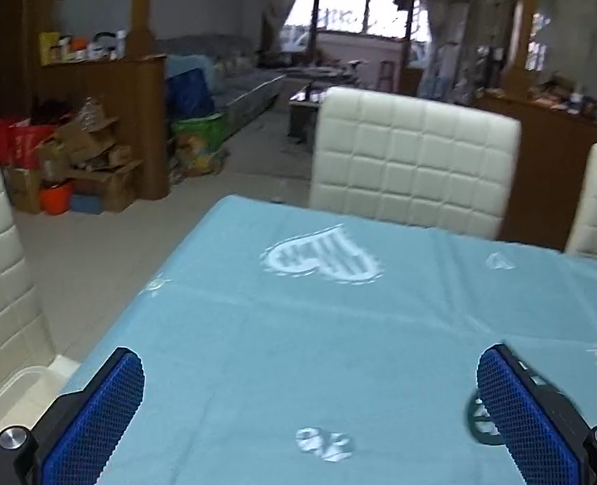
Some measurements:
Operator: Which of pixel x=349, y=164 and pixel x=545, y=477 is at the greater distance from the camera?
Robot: pixel x=349, y=164
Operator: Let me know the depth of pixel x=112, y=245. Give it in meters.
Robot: about 1.94 m
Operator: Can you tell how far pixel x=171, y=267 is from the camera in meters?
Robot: about 0.54 m
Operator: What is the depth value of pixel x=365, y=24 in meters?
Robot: about 4.94 m
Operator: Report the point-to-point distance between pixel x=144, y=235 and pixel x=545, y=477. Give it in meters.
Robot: about 2.16 m
